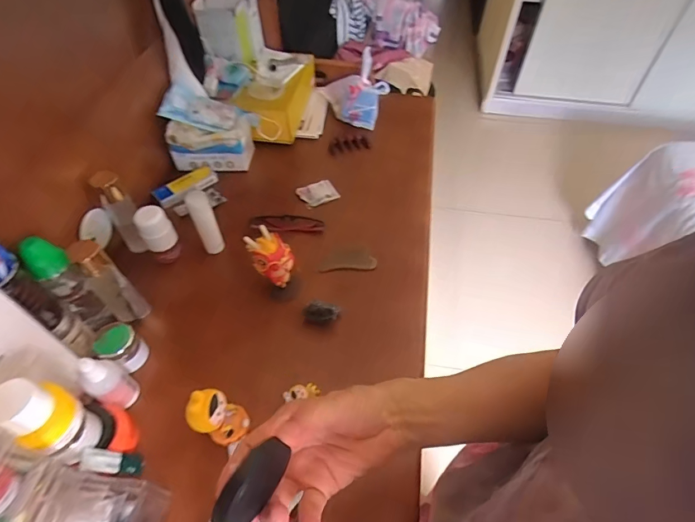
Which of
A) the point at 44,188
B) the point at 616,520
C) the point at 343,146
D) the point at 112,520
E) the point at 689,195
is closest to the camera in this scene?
the point at 616,520

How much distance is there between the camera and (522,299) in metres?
1.890

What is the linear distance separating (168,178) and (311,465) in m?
0.790

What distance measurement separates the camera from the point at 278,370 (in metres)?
0.648

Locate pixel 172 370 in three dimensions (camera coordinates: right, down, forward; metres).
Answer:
(-0.276, 0.172, 0.638)

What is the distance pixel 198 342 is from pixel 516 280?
1596 mm

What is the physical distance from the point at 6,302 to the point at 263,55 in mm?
842

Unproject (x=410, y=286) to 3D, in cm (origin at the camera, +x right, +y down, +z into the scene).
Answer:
(11.5, 4.7, 74.7)

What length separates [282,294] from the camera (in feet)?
2.386

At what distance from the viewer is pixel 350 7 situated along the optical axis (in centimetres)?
147.7

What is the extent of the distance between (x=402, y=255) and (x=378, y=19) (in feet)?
3.287

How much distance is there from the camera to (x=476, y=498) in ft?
1.255

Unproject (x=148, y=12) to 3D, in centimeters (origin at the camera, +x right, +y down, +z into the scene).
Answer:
(-37.2, -46.5, 75.8)

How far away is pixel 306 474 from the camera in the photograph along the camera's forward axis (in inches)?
11.46

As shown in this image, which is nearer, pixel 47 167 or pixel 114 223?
pixel 47 167

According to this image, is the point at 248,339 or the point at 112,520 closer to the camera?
the point at 112,520

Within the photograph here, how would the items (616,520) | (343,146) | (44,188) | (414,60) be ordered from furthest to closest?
(414,60), (343,146), (44,188), (616,520)

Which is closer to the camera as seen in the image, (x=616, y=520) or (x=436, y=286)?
(x=616, y=520)

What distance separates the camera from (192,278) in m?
0.643

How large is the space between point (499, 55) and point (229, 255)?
1940mm

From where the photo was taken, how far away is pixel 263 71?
3.150 feet

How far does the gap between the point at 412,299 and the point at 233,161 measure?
491 mm

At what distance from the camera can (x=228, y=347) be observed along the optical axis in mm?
647
